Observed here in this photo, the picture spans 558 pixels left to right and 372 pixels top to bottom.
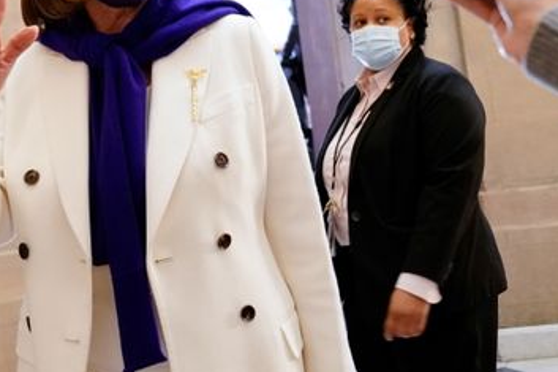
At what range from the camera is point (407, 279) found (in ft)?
8.06

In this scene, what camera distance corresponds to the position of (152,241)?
1471mm

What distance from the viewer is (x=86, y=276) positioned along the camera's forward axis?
1.50 meters

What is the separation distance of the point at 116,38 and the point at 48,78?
17 centimetres

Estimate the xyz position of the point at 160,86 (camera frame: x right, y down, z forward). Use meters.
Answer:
(-0.24, -0.20, 1.56)

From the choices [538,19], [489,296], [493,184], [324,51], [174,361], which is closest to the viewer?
[538,19]

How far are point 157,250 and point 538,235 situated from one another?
4914mm

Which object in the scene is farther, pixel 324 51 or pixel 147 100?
pixel 324 51

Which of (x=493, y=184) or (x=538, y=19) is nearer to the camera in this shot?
(x=538, y=19)

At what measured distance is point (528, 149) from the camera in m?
6.08

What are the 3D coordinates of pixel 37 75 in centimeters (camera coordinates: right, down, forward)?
(-52, -24, 163)

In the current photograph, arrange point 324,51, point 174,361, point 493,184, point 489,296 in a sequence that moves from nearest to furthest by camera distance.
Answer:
point 174,361
point 489,296
point 493,184
point 324,51

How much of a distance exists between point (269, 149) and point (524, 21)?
741 millimetres

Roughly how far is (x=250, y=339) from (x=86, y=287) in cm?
32

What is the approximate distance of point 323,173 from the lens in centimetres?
304

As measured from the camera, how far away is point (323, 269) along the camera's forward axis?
1602 mm

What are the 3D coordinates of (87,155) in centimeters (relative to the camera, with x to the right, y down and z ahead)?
(-38, -6, 154)

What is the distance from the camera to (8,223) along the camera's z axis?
1.61m

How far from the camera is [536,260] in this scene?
5929 millimetres

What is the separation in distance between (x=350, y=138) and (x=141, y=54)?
1.44 meters

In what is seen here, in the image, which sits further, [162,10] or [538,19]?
[162,10]

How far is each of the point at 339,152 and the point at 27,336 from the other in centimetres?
159

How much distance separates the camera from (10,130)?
162 cm
